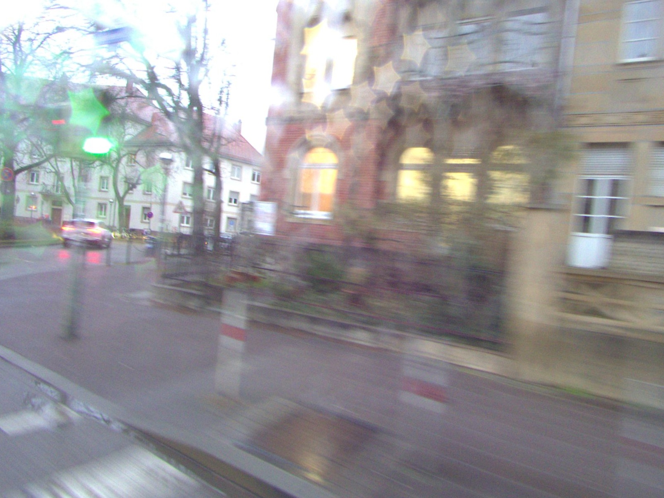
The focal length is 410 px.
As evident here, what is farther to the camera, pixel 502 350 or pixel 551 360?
pixel 502 350

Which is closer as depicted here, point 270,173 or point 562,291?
point 562,291

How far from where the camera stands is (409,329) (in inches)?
225

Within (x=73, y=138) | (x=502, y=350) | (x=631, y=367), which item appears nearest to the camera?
(x=631, y=367)

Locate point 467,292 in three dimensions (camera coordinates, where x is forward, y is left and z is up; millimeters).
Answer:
(5836, -1967, -609)

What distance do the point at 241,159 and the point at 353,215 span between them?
41.7 meters

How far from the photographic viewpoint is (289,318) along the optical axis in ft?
21.0

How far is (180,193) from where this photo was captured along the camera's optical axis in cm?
4516

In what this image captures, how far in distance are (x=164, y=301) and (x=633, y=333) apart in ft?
23.9

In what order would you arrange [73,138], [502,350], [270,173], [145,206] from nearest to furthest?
1. [502,350]
2. [73,138]
3. [270,173]
4. [145,206]

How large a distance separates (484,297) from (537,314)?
3.00 ft

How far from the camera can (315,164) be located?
13509 mm

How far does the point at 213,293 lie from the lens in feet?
24.0

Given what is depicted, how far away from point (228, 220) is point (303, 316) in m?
44.5

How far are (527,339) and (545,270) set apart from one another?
81cm

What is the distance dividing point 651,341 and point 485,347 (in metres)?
1.72

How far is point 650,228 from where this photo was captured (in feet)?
29.7

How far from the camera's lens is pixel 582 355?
14.8 ft

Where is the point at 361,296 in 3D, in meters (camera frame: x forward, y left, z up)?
(7.28, -0.53, -0.81)

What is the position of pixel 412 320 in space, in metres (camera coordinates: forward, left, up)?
(5.77, -1.15, -0.98)

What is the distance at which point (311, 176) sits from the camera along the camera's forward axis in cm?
1389

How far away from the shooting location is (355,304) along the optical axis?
7.17 meters
